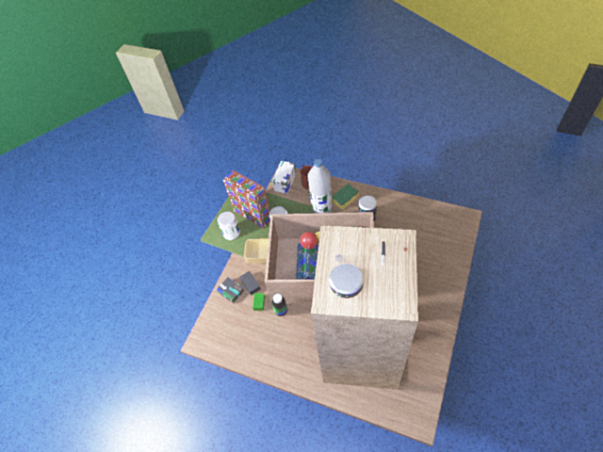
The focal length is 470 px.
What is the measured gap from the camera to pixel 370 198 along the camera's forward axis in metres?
1.92

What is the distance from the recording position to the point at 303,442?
7.030 ft

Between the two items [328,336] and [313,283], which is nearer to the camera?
[328,336]

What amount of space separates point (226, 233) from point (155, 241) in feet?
3.53

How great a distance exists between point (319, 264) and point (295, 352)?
604 millimetres

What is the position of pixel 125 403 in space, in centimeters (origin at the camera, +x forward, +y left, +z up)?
(231.5, 87.4, -88.3)

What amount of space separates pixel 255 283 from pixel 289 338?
10.13 inches

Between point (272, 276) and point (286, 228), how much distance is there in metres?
0.22

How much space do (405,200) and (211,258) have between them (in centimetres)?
125.7

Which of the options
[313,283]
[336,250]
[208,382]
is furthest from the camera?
[208,382]

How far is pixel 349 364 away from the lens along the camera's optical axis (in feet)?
4.70

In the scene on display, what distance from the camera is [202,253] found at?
9.114 ft

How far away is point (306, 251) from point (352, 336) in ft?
2.01

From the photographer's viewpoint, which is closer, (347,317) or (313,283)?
(347,317)

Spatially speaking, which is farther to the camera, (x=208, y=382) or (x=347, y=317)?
(x=208, y=382)

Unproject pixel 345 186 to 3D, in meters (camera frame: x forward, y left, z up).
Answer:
(2.065, -0.194, 0.173)

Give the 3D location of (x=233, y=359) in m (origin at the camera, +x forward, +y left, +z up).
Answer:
(1.701, 0.250, -0.487)

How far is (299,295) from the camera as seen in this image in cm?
175.6

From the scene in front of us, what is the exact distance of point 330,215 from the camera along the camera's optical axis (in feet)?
5.97

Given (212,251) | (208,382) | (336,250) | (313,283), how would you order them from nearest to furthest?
(336,250)
(313,283)
(208,382)
(212,251)

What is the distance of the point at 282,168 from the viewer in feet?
6.92

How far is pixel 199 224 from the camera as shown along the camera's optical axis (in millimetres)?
2903

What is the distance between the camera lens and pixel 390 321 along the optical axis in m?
1.12
